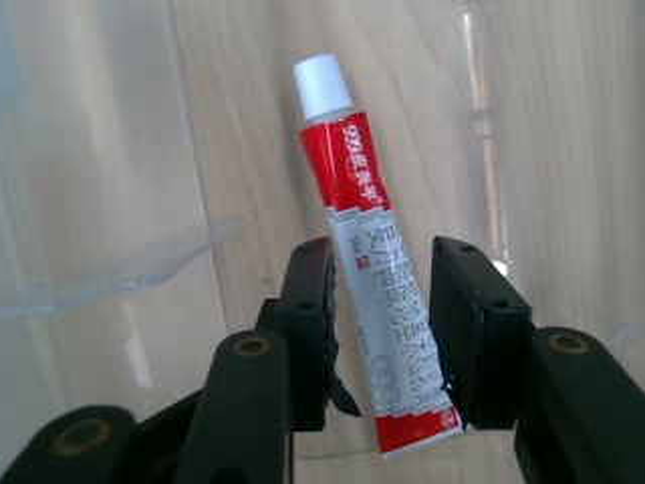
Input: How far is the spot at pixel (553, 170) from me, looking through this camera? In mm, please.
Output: 148
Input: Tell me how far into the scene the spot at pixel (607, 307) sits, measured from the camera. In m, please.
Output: 0.16
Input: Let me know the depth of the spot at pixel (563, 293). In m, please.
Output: 0.15
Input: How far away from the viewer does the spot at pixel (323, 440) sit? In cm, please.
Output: 16
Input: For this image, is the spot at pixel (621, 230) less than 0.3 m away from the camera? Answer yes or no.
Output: yes
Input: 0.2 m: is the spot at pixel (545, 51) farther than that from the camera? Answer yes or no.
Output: no
